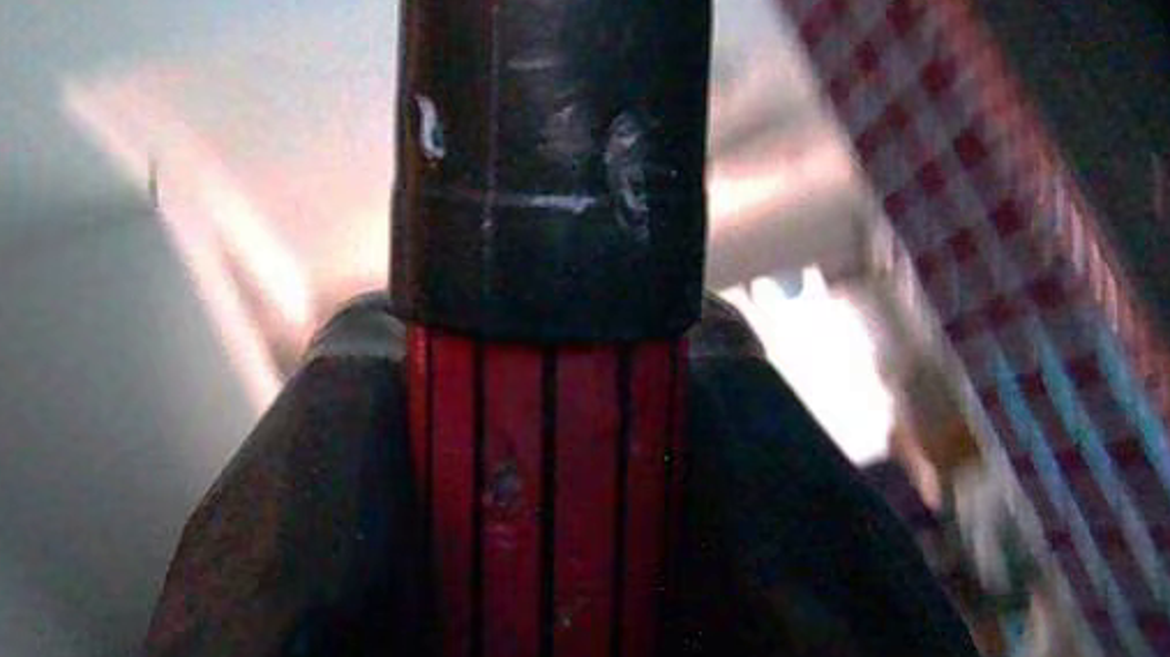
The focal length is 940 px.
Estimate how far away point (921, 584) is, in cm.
5.7
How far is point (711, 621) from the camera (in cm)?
6.0
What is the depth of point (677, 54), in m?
0.061
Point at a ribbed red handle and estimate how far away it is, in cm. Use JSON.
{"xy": [543, 446], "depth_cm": 6.3}
